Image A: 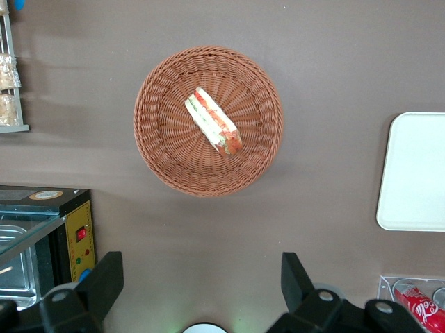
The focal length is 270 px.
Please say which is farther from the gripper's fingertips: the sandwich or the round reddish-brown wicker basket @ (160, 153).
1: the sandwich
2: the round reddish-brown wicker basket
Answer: 2
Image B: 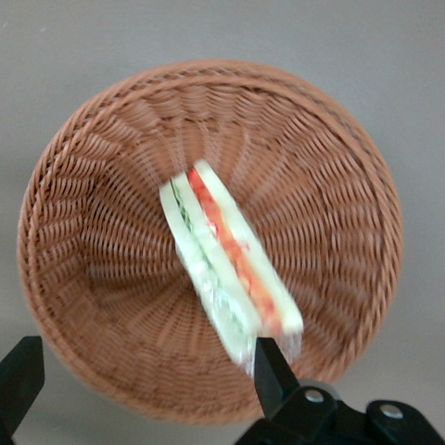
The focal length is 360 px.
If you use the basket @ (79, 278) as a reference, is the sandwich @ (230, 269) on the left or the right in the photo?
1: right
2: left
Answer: 1
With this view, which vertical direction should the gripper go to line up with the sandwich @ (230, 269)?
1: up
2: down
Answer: 1
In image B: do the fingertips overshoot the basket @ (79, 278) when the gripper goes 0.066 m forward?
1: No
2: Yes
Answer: 1
